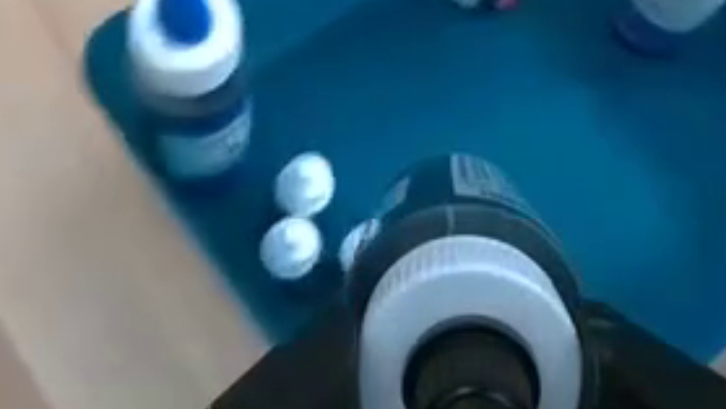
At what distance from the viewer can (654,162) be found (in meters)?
0.335

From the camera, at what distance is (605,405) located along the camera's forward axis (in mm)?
86

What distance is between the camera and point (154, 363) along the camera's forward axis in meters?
0.284

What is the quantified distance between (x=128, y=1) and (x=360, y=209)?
119 mm

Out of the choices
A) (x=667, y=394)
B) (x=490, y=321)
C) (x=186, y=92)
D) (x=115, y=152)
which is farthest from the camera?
(x=115, y=152)

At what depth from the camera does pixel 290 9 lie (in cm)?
30.3

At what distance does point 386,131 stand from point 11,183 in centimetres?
13.4

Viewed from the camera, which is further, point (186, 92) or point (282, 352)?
point (186, 92)

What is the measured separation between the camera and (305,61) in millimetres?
324

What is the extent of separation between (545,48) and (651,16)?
1.69 inches

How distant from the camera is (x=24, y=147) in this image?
29.9cm

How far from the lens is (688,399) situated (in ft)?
0.246

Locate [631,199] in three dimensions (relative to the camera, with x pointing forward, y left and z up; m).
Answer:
(0.328, -0.105, 0.002)

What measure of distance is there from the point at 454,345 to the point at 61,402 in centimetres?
21.6

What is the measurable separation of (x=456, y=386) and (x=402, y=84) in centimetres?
24.7

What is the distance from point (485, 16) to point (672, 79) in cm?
8.3

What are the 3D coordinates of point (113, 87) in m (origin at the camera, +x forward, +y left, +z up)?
(0.239, 0.070, 0.033)

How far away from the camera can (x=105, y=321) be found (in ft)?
0.937

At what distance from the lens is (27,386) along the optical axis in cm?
27.6

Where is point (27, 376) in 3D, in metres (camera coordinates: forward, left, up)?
(0.277, 0.109, -0.056)

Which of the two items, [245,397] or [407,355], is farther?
[407,355]

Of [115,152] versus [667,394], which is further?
[115,152]

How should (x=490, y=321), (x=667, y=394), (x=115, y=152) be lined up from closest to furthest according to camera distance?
1. (x=667, y=394)
2. (x=490, y=321)
3. (x=115, y=152)
